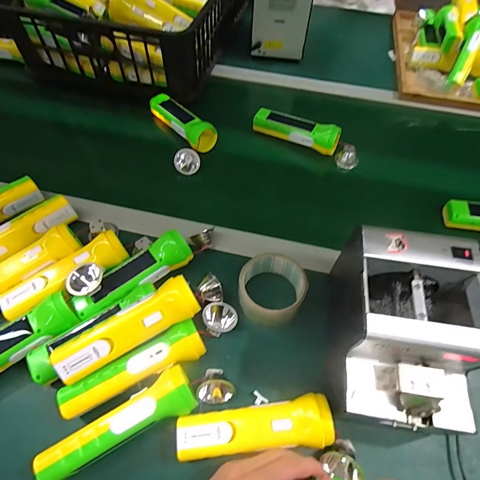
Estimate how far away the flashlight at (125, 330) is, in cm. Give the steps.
Edge pixels: (53, 368), (192, 291)
True size ~ 18.1 cm
Size in pixels = sqrt((192 - 53)**2 + (368 - 291)**2) = 159 px
Focal length ~ 330 px
Depth = focal length * true size / size in pixels = 330 * 18.1 / 159 = 37.6 cm
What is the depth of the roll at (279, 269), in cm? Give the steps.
Edge pixels: (273, 253), (273, 327)
True size ~ 9.8 cm
Size in pixels = 327 - 253 = 74 px
Depth = focal length * true size / size in pixels = 330 * 9.8 / 74 = 43.7 cm
